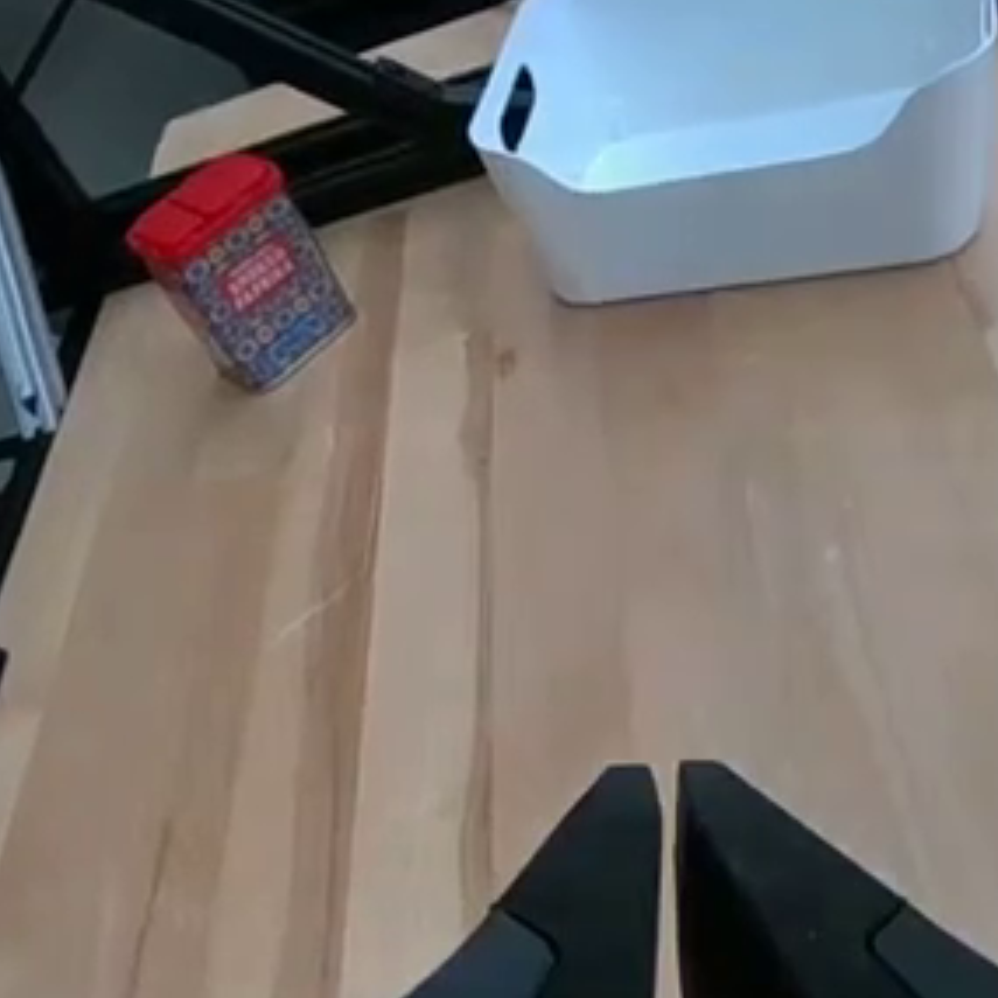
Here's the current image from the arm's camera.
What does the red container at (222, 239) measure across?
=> About 91mm.
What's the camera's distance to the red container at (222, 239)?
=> About 479mm.
